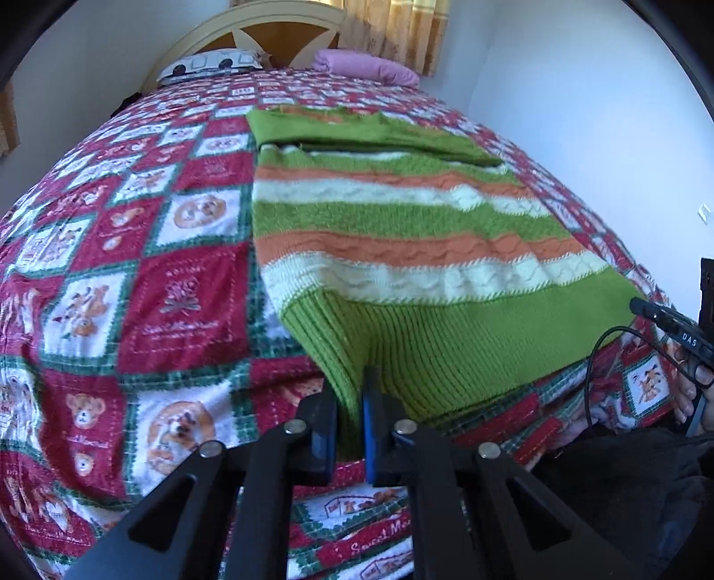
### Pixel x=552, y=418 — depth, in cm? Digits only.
14.7

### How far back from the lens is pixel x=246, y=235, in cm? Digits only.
19.3

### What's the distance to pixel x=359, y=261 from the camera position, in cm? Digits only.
19.0

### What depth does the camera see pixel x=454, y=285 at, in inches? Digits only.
7.8

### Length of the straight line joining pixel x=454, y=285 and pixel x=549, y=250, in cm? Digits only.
17.0

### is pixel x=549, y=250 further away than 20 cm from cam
Yes.

